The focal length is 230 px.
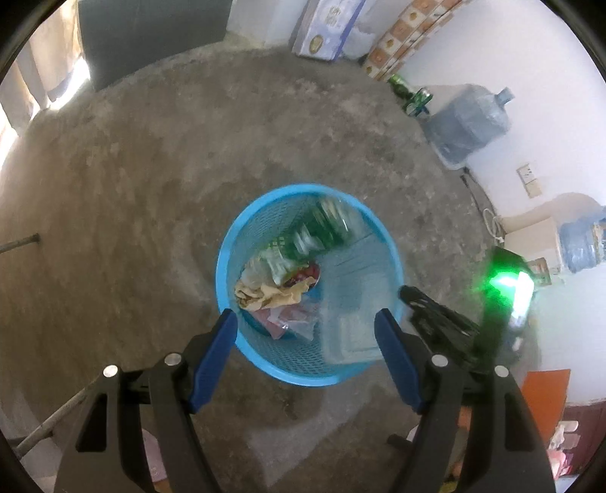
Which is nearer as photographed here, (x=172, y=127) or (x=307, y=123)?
(x=172, y=127)

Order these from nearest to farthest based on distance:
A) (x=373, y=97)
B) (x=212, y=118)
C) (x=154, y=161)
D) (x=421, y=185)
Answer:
(x=154, y=161) < (x=212, y=118) < (x=421, y=185) < (x=373, y=97)

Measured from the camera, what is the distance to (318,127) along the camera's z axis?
65.9cm

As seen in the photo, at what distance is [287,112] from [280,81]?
0.187m

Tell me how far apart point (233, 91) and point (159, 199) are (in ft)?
1.433

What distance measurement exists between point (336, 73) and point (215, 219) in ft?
2.922

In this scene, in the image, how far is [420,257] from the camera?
0.635 meters

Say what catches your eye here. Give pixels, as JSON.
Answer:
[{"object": "blue mesh basket", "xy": [226, 247]}, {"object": "big water jug", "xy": [466, 121]}, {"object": "green-labelled plastic bottle", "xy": [325, 227]}, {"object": "clear plastic container", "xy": [352, 303]}]

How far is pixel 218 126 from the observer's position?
1.763 feet

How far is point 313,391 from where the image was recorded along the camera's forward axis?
1.372 feet

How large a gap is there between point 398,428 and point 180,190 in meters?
0.819

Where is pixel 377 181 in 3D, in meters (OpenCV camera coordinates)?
(0.228, -0.198, 0.667)

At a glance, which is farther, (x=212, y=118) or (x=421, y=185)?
(x=421, y=185)

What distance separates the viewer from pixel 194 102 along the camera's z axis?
1.756ft

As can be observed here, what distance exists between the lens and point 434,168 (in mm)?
830

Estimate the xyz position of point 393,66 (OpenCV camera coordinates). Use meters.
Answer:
(0.443, -0.895, 0.827)

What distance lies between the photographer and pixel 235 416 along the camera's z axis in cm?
35.3

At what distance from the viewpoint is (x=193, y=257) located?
421 mm
